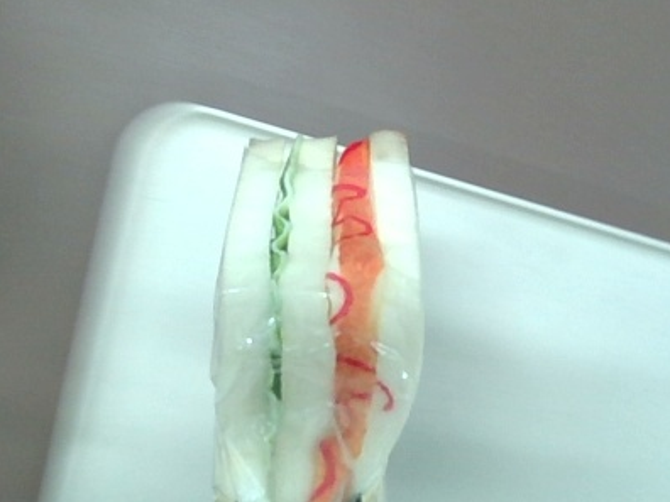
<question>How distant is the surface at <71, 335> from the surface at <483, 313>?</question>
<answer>8.7 inches.</answer>
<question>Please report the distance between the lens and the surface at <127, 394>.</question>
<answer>13.9 inches.</answer>
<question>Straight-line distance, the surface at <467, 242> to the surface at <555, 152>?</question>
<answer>2.6 inches.</answer>
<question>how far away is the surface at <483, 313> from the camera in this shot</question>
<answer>13.9 inches.</answer>
